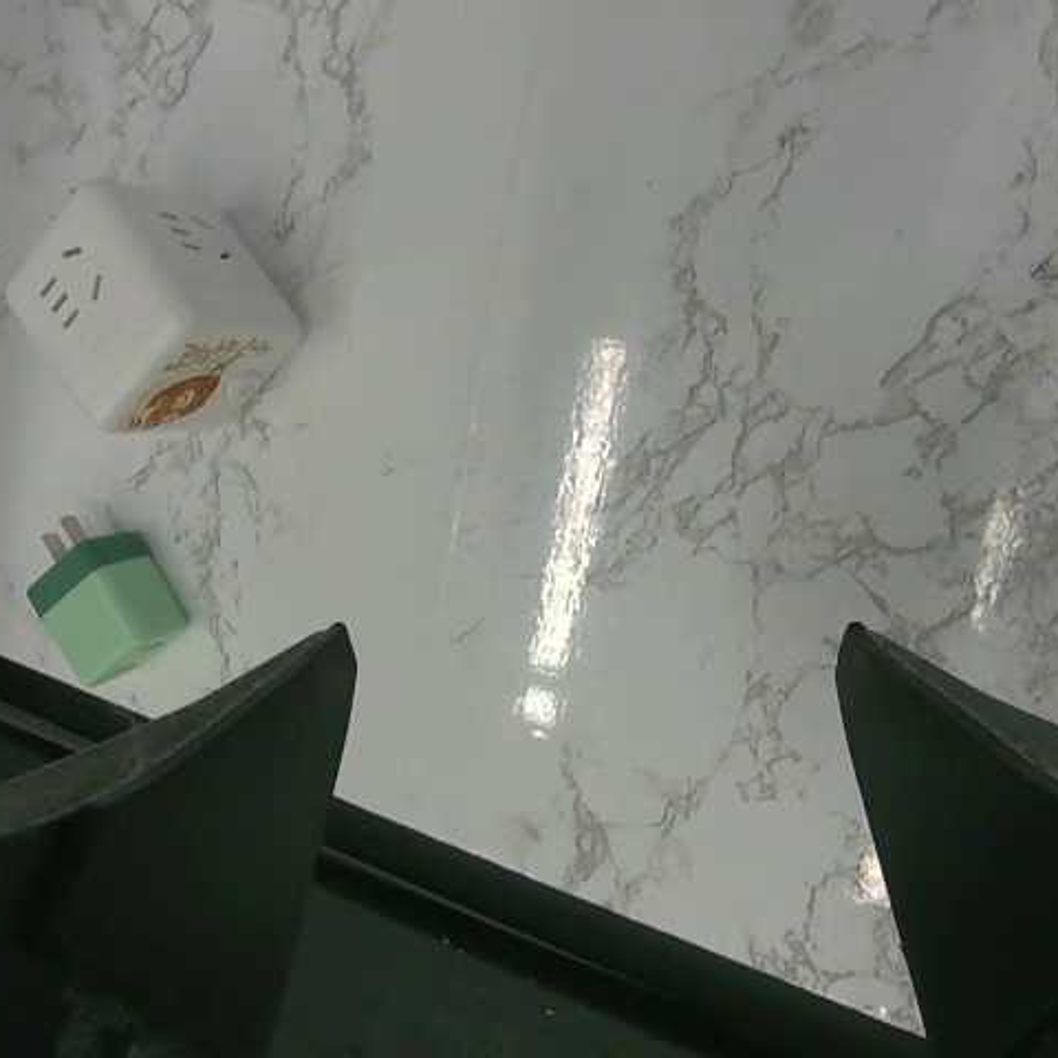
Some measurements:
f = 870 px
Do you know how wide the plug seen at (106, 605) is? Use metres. 0.046 metres
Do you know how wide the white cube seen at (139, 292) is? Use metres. 0.069 metres
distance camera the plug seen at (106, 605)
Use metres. 0.311 metres
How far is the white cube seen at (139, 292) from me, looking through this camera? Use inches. 9.8 inches
